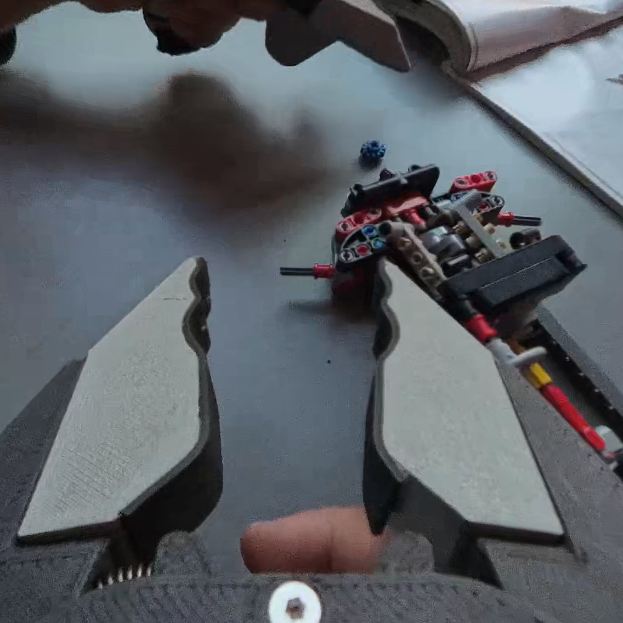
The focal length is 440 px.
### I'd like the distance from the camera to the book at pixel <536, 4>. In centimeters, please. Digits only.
30.5

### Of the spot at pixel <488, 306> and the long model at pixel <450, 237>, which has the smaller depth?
spot at pixel <488, 306>

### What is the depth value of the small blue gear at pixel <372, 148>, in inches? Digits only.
9.8

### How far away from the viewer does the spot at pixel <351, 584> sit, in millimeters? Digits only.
52

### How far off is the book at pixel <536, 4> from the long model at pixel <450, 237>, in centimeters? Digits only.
23.7

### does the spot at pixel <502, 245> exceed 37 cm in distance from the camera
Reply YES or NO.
NO

